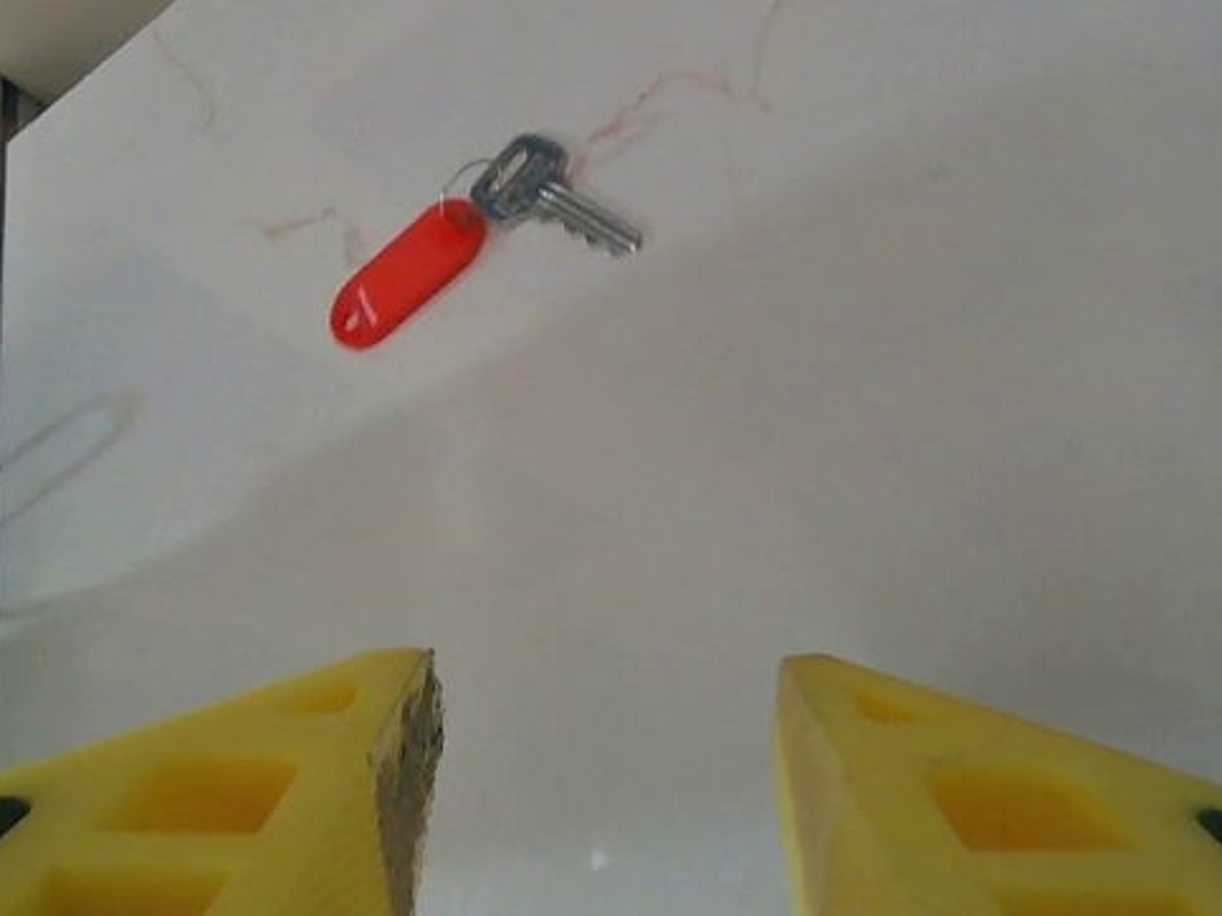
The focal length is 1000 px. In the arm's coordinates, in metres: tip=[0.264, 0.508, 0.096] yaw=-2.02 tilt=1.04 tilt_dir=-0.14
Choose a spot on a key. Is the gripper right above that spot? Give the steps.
Key: at (408, 274)
Where the gripper would land: (835, 774)
Error right in the image ≈ -0.093 m
Error up in the image ≈ 0.116 m
Image right, in the arm's axes = (cos(yaw), sin(yaw)) = (cos(-2.02), sin(-2.02)) = (-0.434, -0.901)
Image up, in the arm's axes = (-sin(yaw), cos(yaw)) = (0.901, -0.434)
Move = error right · image right + error up · image up = -0.093 · (-0.434, -0.901) + 0.116 · (0.901, -0.434) = (0.145, 0.033) m
Target = tip + move = (0.264, 0.508) + (0.145, 0.033) = (0.409, 0.541) m
Length of the move = √(0.145² + 0.033²) = 0.149 m
Lined up (within 0.02 m)? 0.149 ≥ 0.02, so no
